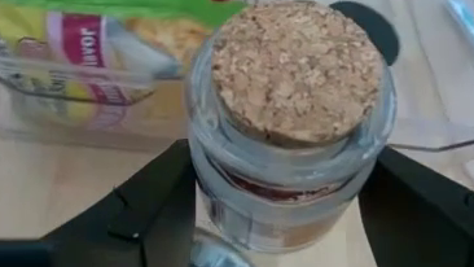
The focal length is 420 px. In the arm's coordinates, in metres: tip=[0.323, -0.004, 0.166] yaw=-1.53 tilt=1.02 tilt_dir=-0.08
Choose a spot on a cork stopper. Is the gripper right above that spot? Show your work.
Cork stopper: pixel (297, 82)
Spot straight below the gripper: (274, 156)
Error right in the picture ≈ -0.008 m, after correcting for the viewing angle (in raw pixels, the point is right of the landing spot)
Error up in the picture ≈ -0.010 m, after correcting for the viewing angle (in raw pixels, the point is above the landing spot)
Picture right, in the arm's axes = (cos(yaw), sin(yaw)) = (cos(-1.53), sin(-1.53)) = (0.041, -0.999)
Picture up, in the arm's axes = (-sin(yaw), cos(yaw)) = (0.999, 0.041)
Move = error right · picture right + error up · picture up = -0.008 · (0.041, -0.999) + (-0.010) · (0.999, 0.041) = (-0.010, 0.008) m
Goal = tip + move = (0.323, -0.004) + (-0.010, 0.008) = (0.313, 0.004) m
Length of the move = √((-0.010)² + 0.008²) = 0.013 m
Lined up (within 0.02 m)? 0.013 < 0.02, so yes
